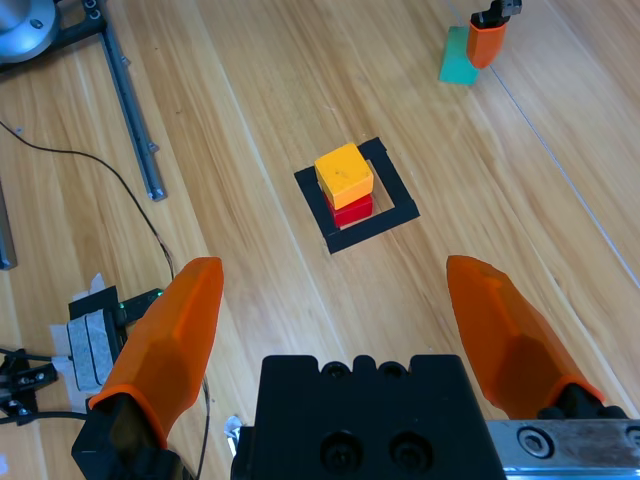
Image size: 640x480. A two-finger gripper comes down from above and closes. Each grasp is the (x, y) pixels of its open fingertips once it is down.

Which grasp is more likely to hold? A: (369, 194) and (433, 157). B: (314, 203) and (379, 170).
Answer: B

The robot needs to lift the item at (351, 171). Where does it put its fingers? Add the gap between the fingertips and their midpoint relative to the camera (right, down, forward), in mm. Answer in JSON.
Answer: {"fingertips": [[315, 199], [375, 171]], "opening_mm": 63, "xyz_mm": [25, -60, 372]}

